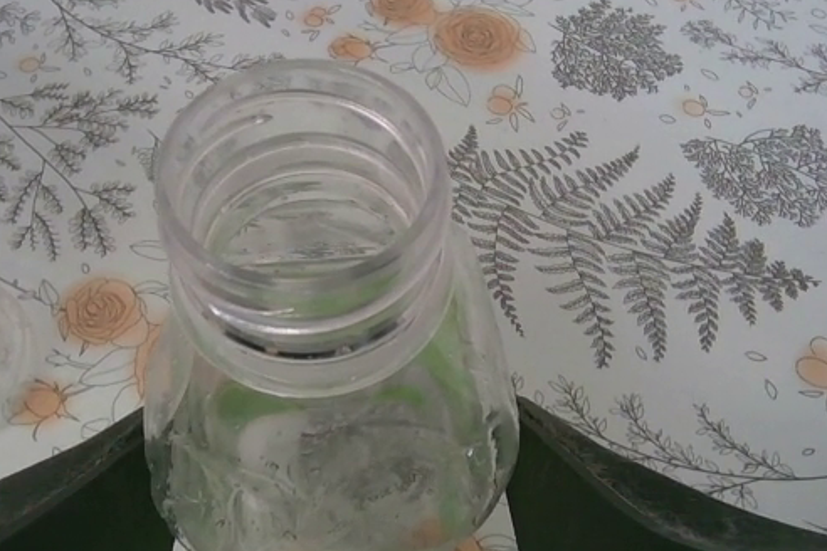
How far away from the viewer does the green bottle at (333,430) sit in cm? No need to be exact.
9 centimetres

